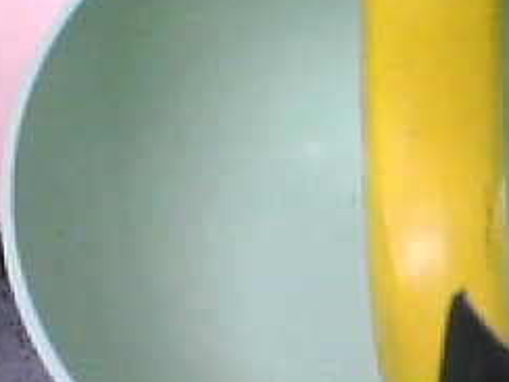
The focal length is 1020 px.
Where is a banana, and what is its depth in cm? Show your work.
Location: (432, 117)
Opposite edges: (363, 109), (501, 104)
Size in the image = √((501 - 363)² + (109 - 104)²) = 138 px
Actual size ≈ 3.7 cm
Distance = focal length · actual size / size in the image = 1020 · 3.7 / 138 = 27.3 cm
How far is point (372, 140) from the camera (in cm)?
29.0
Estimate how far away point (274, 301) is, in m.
0.314
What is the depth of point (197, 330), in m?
0.300
